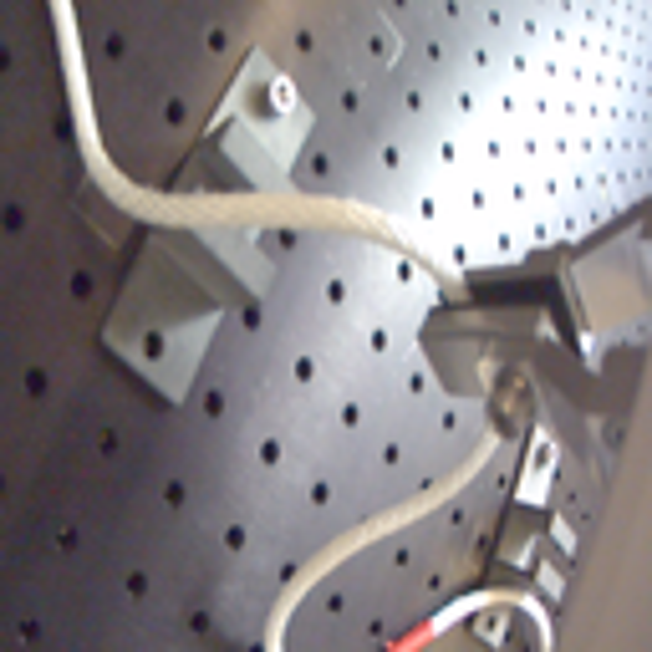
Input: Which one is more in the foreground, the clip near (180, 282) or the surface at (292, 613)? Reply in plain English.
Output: The clip near (180, 282).
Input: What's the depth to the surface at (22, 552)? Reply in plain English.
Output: Depth: 13.0 cm.
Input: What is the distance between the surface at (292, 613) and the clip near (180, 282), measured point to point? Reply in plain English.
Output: It comes to 9.8 cm.
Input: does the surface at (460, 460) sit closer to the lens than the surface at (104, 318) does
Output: no
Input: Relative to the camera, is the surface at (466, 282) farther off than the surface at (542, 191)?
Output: no
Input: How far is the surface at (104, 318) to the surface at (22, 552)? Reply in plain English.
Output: 5.7 cm
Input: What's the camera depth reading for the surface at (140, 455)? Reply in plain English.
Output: About 15.2 cm from the camera.
